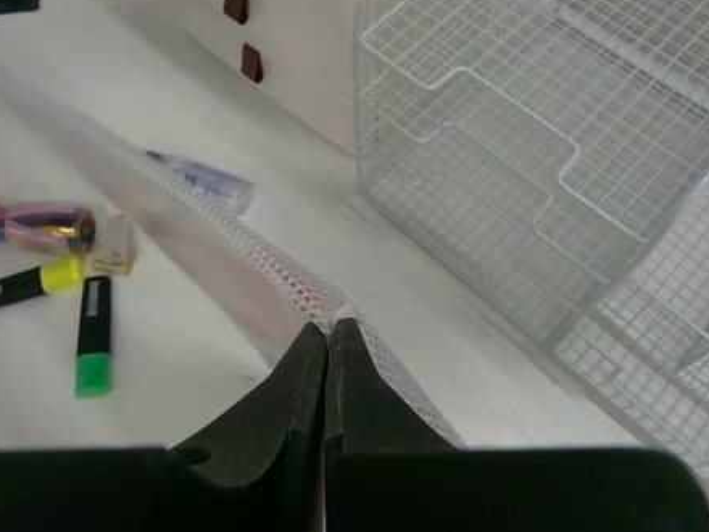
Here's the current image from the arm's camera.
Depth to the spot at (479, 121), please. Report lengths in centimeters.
61.7
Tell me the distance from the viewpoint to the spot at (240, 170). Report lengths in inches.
23.9
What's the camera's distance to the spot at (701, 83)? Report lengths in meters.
0.621
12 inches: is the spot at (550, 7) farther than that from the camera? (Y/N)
Y
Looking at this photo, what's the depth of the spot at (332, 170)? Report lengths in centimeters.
60.5
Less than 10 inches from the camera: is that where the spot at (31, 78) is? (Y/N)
N
